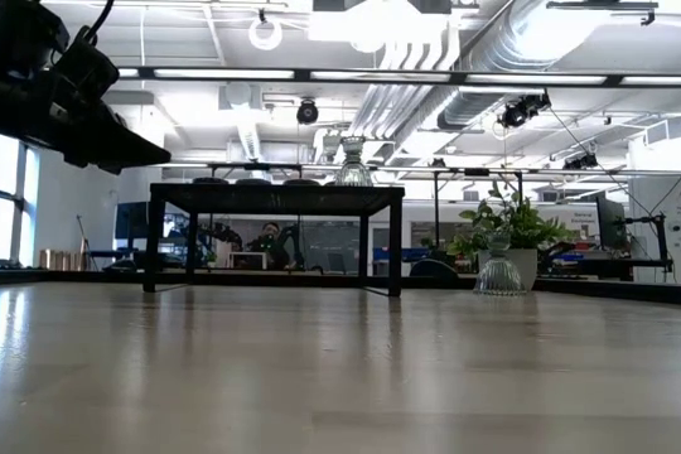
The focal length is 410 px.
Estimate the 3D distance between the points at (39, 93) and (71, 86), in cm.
3.3
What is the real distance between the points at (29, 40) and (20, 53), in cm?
1.6
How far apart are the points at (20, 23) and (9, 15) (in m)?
0.01
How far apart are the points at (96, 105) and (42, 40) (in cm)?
11.1
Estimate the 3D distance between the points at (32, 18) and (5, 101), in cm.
9.1
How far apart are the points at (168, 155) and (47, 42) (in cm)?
17.4
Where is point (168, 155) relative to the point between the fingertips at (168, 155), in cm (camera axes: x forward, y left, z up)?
-0.4, -0.1, -0.1
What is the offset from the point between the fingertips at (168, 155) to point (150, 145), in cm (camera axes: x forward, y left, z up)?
-0.9, 1.5, 0.8
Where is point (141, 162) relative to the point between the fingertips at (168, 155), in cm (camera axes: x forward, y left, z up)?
-0.4, 2.5, -0.7
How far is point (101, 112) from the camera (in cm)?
38.6
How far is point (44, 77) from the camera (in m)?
0.32
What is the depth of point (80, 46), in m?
0.39
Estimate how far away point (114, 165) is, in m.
0.42
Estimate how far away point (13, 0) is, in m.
0.40
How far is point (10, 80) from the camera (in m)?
0.40
